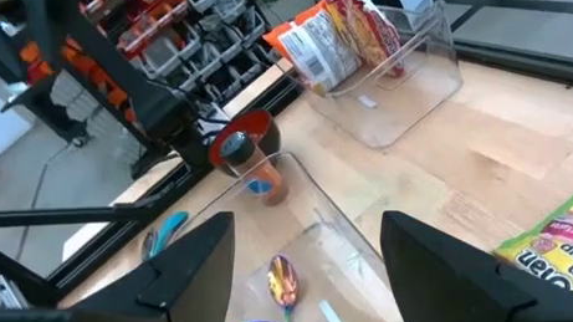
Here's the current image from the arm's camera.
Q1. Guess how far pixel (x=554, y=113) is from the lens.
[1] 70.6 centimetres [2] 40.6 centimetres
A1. 2

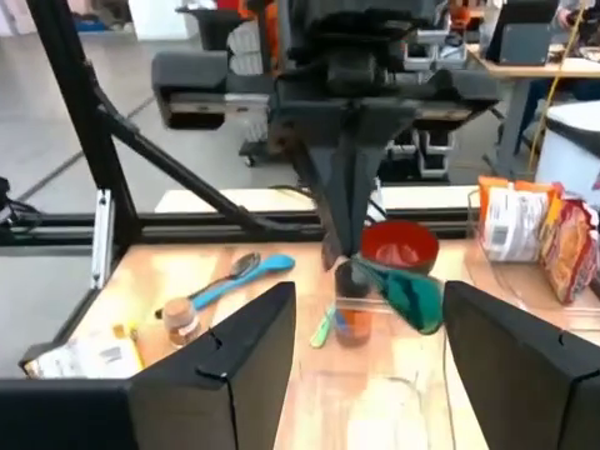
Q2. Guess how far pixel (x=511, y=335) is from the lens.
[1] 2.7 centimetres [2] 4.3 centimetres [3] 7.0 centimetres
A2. 3

